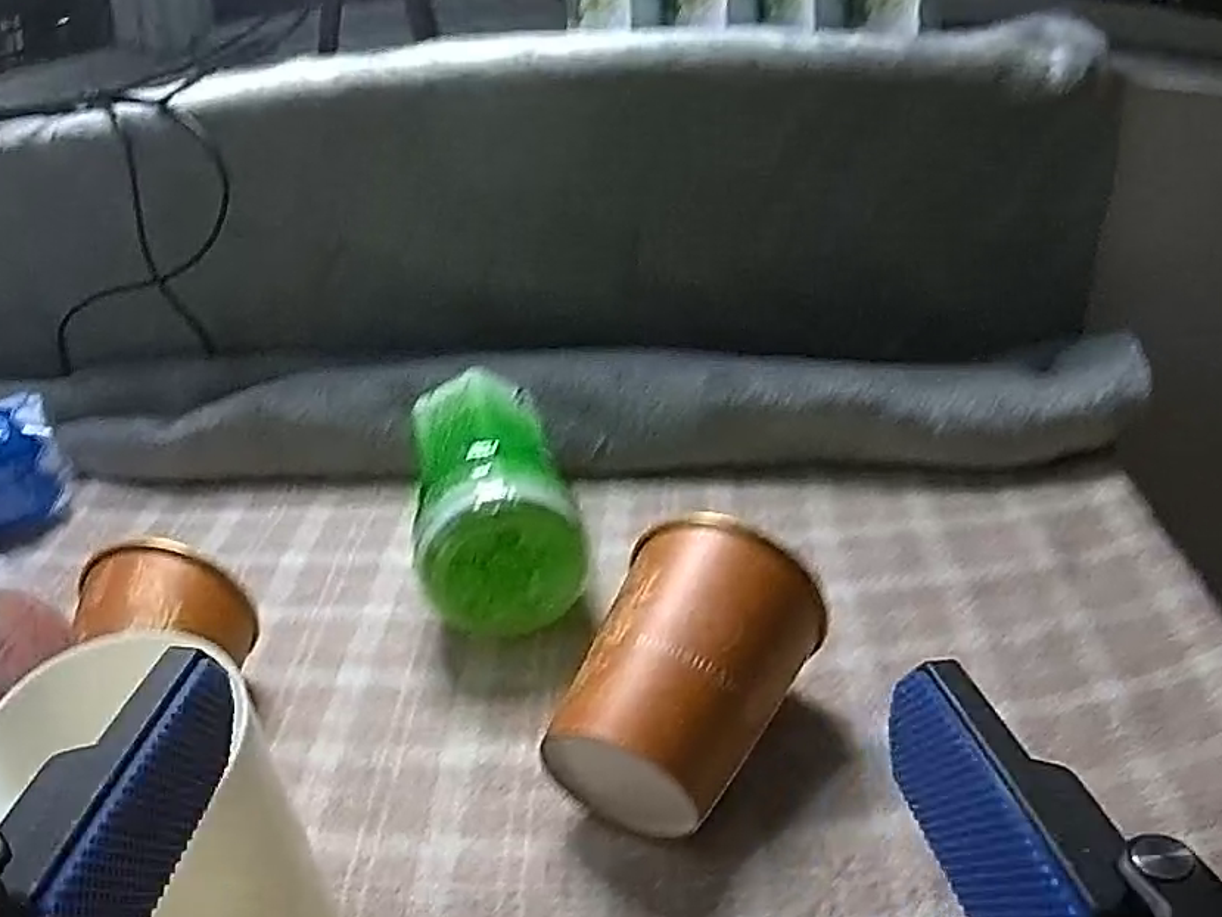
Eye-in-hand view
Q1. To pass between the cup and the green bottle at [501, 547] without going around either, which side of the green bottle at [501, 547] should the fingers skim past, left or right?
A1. right

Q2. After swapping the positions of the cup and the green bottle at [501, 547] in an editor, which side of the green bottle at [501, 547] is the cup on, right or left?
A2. left

